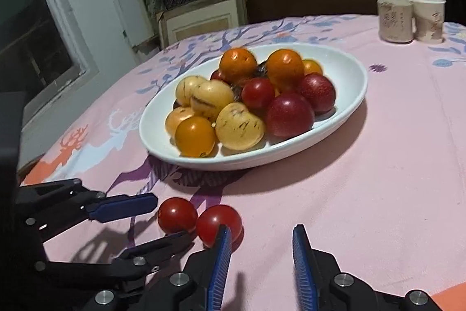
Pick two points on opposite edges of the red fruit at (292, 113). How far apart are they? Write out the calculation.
Actual span ≈ 4.0 cm
Edges: (265, 119), (313, 110)
Span in the image = √((313 − 265)² + (119 − 110)²) = 49 px
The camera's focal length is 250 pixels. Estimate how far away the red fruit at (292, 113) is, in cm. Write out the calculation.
Depth = focal length × actual span ÷ span in the image = 250 × 4.0 ÷ 49 = 20.4 cm
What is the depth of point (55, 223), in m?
0.122
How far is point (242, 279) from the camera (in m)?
0.149
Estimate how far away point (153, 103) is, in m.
0.295
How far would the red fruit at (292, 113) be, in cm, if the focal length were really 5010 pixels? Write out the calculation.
Depth = focal length × actual span ÷ span in the image = 5010 × 4.0 ÷ 49 = 409.0 cm
